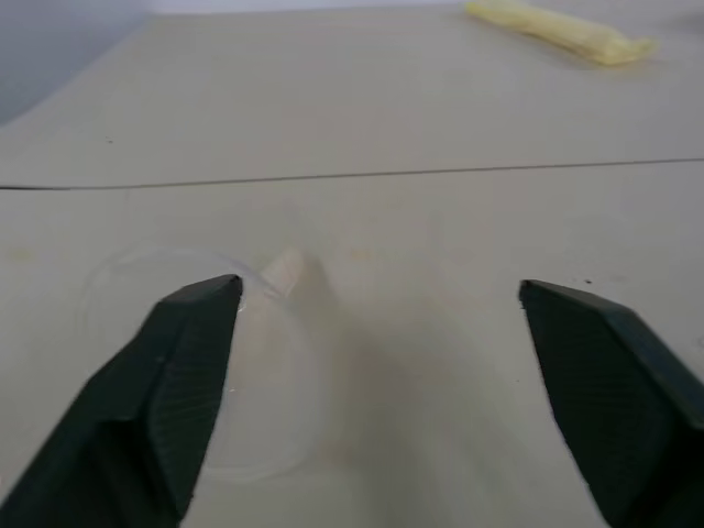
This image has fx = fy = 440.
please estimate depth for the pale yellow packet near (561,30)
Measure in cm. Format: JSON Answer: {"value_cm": 37.8}
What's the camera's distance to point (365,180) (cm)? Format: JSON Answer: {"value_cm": 23.4}
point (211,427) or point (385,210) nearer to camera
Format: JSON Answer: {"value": "point (211,427)"}
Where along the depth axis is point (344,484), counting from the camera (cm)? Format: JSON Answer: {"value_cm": 11.2}
